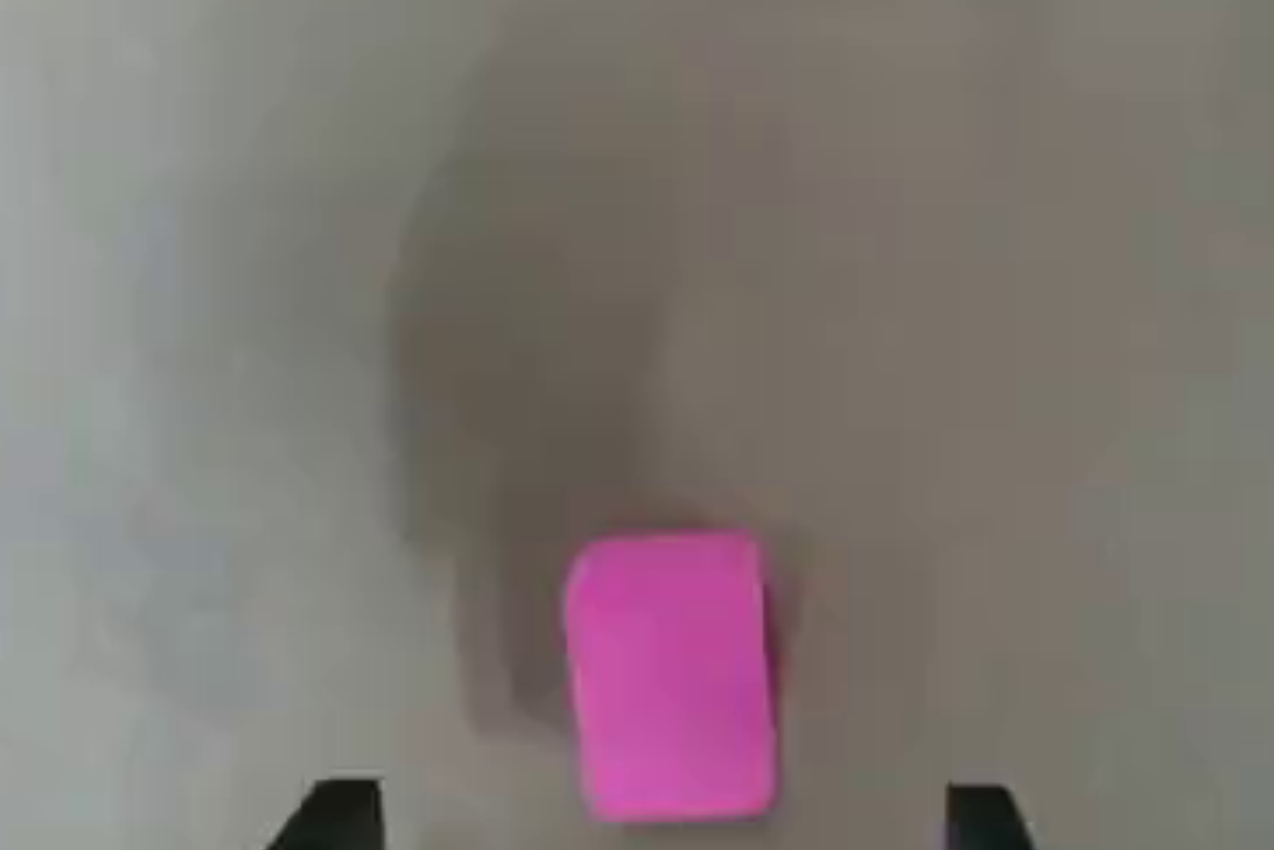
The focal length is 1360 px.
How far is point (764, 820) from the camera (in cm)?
18.0
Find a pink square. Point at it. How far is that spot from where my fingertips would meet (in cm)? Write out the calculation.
Where the fingertips would meet: pixel (669, 834), depth ≈ 15.6 cm
Pink square: pixel (659, 610), depth ≈ 16.1 cm
Forward = object depth - fingertip depth = 16.1 - 15.6 = 0.5 cm
Right of the fingertips ≈ -0.1 cm
Down from the fingertips ≈ -2.5 cm
Distance = sqrt(forward^2 + right^2 + down^2) = sqrt(0.5^2 + (-0.1)^2 + (-2.5)^2) = 2.6 cm
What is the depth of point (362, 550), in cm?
17.1
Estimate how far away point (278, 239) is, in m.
0.162
